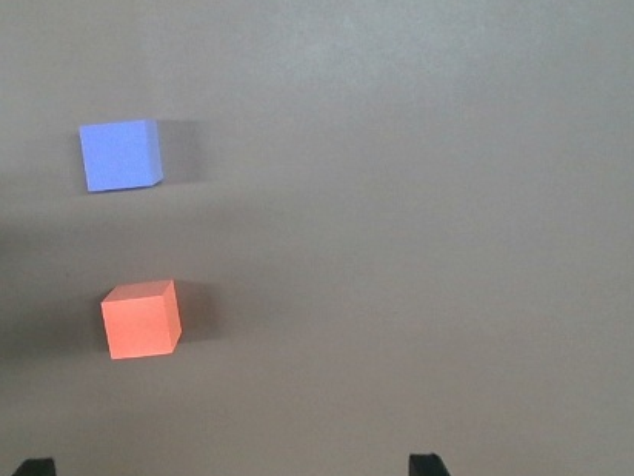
If the orange block at (142,321) were knocked straight sideways toward the farther of the photo's left and right edges, which edge would it head for, right or left? right
If this photo were flipped horizontally, which side would the purple block at (117,156) be on, left or right? right
Viewing this photo on a small screen that starts at the top and scrolls down, which of the orange block at (142,321) or the purple block at (117,156) comes into view first? the purple block
